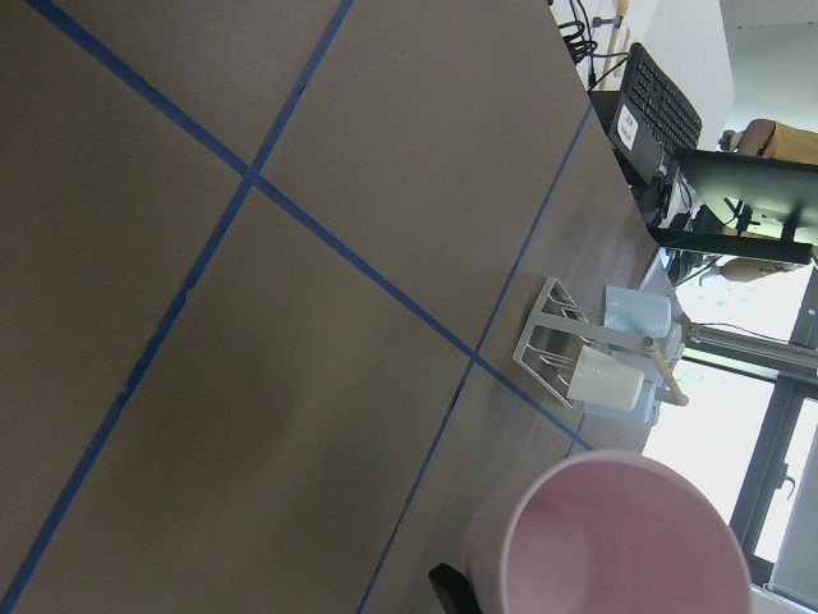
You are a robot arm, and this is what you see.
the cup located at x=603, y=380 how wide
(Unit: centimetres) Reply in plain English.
The width across the cup located at x=603, y=380 works out to 8.3cm.

